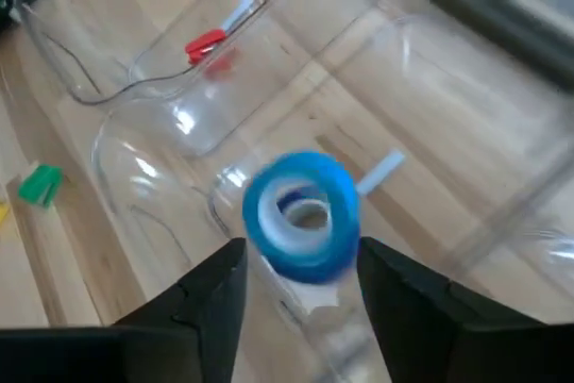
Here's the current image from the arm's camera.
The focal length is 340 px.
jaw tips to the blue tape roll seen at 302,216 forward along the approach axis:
11.1 cm
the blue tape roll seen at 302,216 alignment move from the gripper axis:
0.8 cm right, then 3.9 cm down
